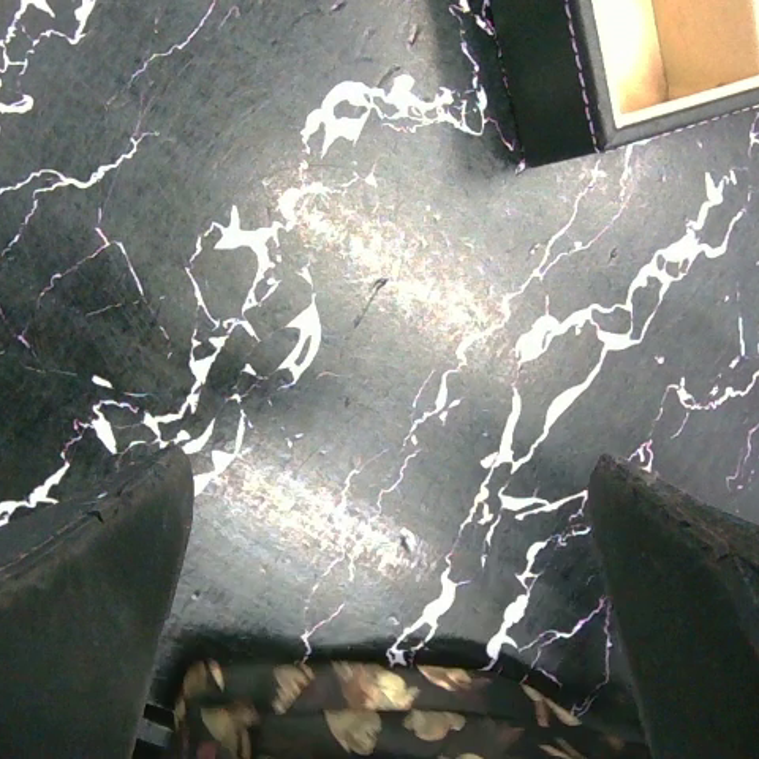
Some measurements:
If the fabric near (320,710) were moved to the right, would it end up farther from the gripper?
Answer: No.
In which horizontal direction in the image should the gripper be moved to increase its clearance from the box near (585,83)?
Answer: Left.
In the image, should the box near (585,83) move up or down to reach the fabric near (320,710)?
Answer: Down.
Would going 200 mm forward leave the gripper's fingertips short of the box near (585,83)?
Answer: No.
